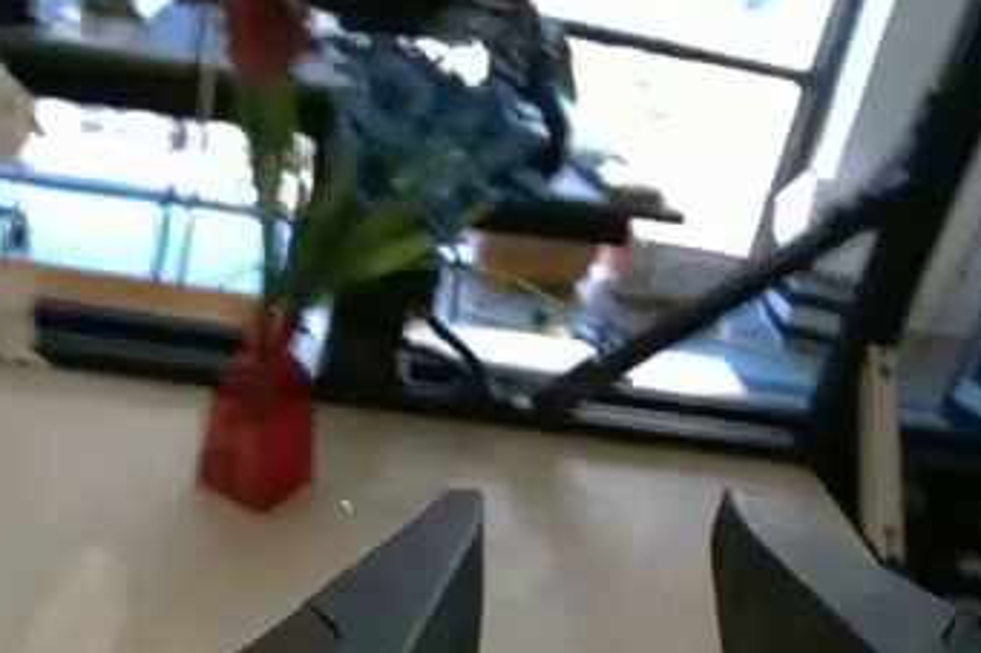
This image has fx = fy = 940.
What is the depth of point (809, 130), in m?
3.430
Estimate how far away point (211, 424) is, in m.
0.531
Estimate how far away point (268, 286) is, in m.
0.497
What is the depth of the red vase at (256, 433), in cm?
54.2
